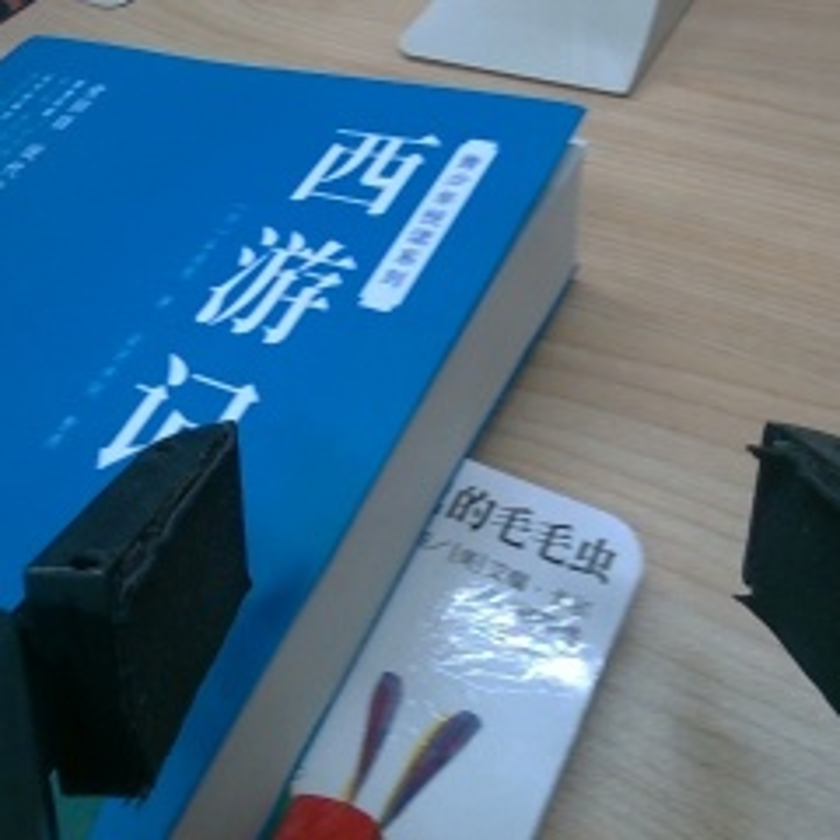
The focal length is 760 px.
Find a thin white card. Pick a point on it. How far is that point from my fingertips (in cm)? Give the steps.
Where the fingertips would meet: at (492, 463), depth ≈ 11.2 cm
Thin white card: at (481, 684), depth ≈ 12.9 cm
Ahead = object depth − fingertip depth = 12.9 − 11.2 = 1.7 cm
Right of the fingertips ≈ -0.1 cm
Down from the fingertips ≈ 3.9 cm
Total distance = √(ahead² + right² + down²) = √(1.7² + (-0.1)² + 3.9²) = 4.3 cm
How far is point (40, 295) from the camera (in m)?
0.150
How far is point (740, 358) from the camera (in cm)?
16.8
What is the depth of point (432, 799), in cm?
12.1
